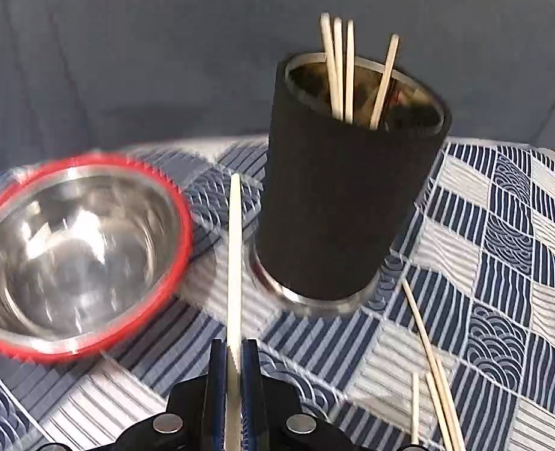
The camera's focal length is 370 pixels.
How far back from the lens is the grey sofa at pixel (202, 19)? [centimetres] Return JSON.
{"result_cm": 30.1}

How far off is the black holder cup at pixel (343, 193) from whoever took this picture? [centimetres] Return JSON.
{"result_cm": 20.2}

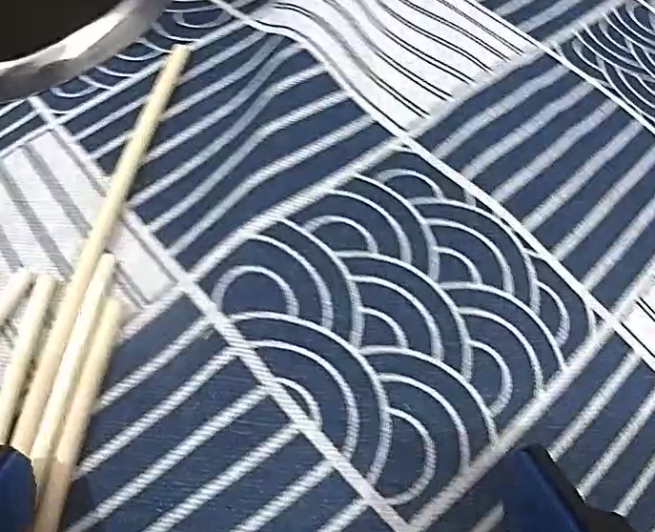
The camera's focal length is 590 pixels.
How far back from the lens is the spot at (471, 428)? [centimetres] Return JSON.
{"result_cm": 12.2}

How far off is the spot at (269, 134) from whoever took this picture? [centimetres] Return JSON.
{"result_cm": 16.1}

